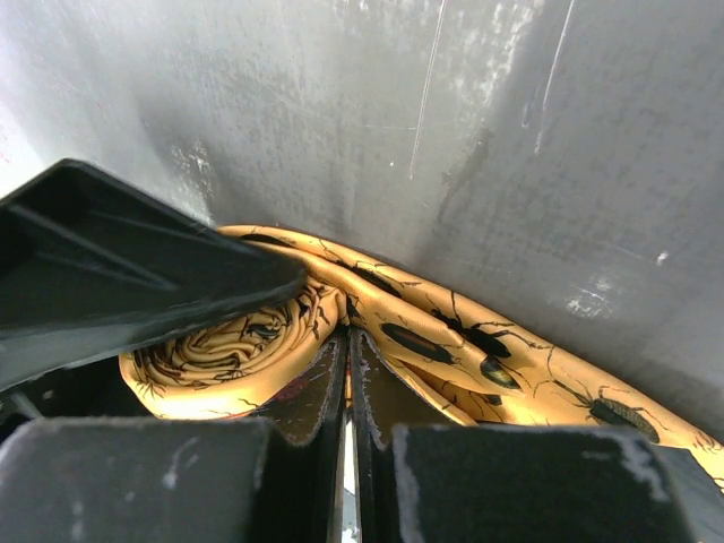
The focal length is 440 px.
measured distance the surface at (145, 102) to the surface at (267, 50):
61 mm
measured distance the surface at (278, 97) to the surface at (569, 336):
86 mm
measured distance the surface at (428, 217) to the surface at (645, 289):
45 mm
the surface at (569, 336) camera distance:
101 mm
the surface at (145, 102) distance to camera:
135 mm
farther item, the surface at (278, 97) vs the surface at (541, 155):
The surface at (278, 97)
the surface at (428, 217) camera depth:
101 mm
camera-to-surface at (267, 50) distance:
95 mm
